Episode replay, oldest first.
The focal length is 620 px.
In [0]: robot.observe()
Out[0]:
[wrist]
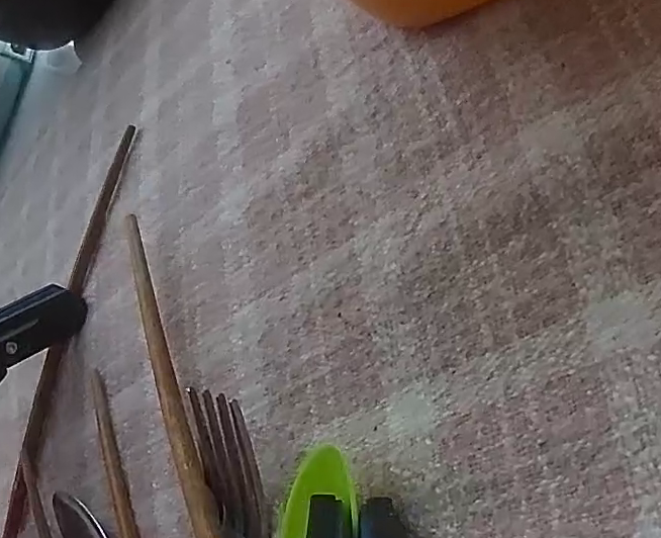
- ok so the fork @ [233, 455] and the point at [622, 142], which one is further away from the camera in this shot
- The fork @ [233, 455]
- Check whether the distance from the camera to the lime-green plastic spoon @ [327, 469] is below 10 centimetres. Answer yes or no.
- No
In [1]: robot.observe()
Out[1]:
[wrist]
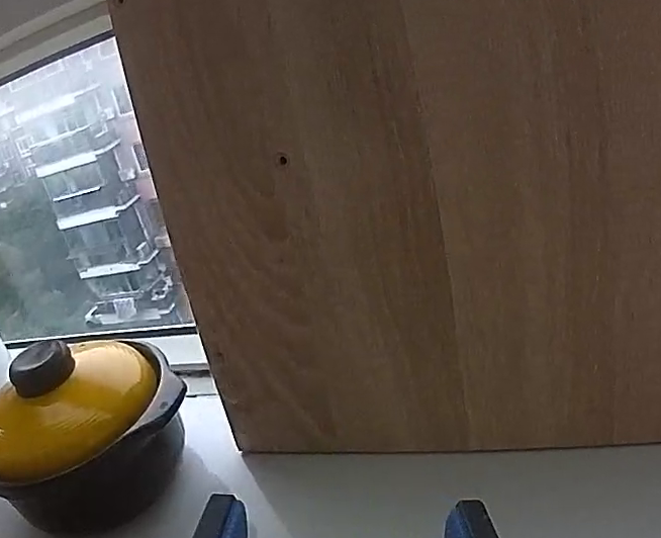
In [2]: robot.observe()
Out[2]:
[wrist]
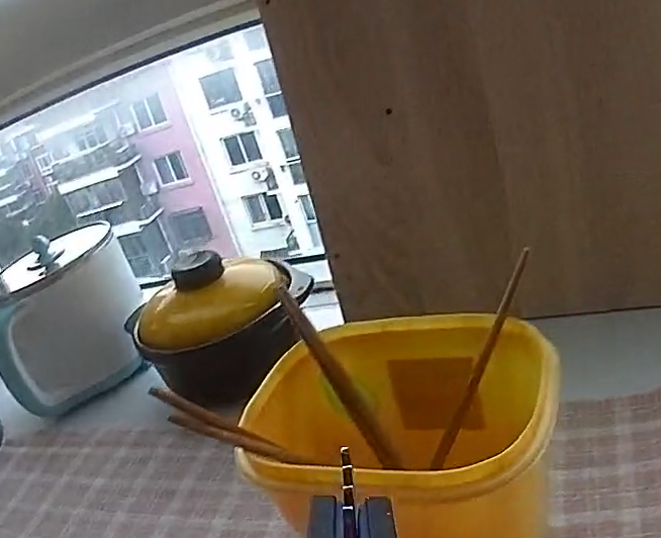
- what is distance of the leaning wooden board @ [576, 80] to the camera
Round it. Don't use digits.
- Forty-six centimetres
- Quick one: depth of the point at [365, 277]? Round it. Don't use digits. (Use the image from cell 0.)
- Fourteen centimetres
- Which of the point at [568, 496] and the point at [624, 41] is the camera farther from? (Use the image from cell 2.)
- The point at [624, 41]
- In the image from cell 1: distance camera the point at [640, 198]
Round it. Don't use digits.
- Thirty centimetres
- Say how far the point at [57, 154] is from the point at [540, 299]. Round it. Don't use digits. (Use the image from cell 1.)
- Forty-four centimetres
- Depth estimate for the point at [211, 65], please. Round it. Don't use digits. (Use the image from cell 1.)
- Thirty-four centimetres
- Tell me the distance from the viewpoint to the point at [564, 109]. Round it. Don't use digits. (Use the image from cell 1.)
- Thirty centimetres
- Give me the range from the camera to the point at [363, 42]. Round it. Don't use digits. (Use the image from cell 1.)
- Thirty-two centimetres
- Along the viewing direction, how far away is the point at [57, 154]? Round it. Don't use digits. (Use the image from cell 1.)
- Fifty-four centimetres
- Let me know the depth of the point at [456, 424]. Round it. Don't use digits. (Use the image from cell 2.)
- Thirty-one centimetres
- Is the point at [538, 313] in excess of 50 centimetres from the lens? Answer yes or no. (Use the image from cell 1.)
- No
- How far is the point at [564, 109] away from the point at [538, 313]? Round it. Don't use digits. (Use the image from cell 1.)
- Twelve centimetres
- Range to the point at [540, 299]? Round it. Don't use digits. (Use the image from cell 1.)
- Thirty-four centimetres
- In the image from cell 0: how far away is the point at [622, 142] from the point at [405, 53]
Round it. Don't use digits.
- Six centimetres
